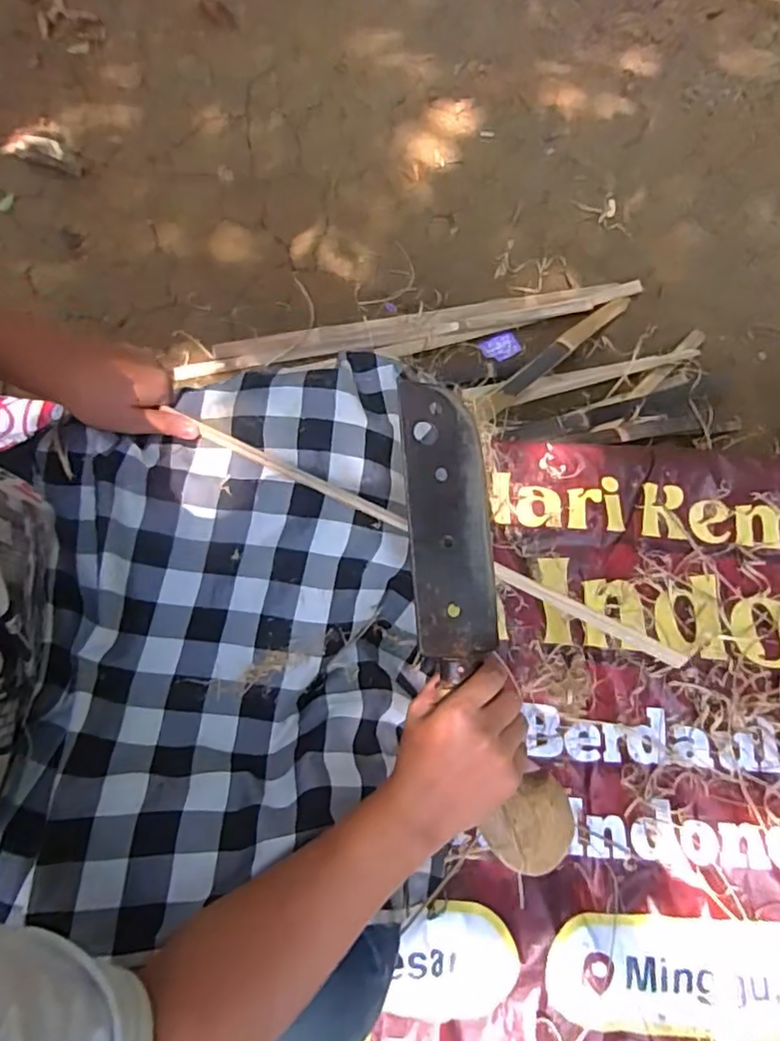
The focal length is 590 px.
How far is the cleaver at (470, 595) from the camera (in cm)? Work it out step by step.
Edges: (408, 373), (533, 875)
Actual span ≈ 39.5 cm
Span in pixels = √((533 - 408)² + (875 - 373)²) = 517 px
Depth = focal length · actual span / span in pixels = 590 · 39.5 / 517 = 45.1 cm
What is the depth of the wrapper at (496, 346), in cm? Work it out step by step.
Edges: (482, 355), (517, 337)
Actual span ≈ 8.5 cm
Span in pixels = √((517 - 482)² + (355 - 337)²) = 39 px
Depth = focal length · actual span / span in pixels = 590 · 8.5 / 39 = 128.6 cm
